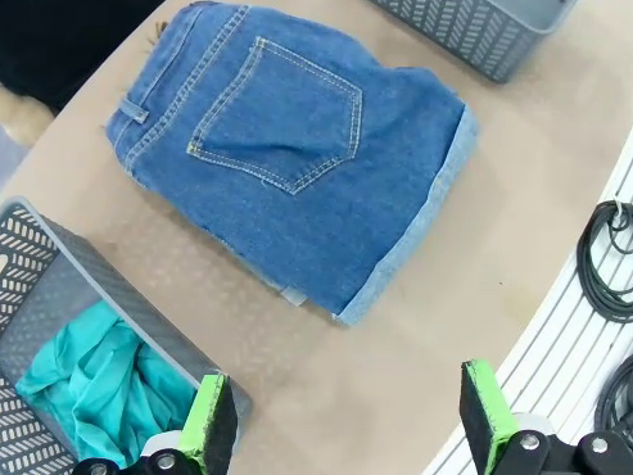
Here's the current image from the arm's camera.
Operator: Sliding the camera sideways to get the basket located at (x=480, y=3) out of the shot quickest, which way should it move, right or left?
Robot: left
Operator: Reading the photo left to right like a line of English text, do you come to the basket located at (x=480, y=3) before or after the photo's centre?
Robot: after
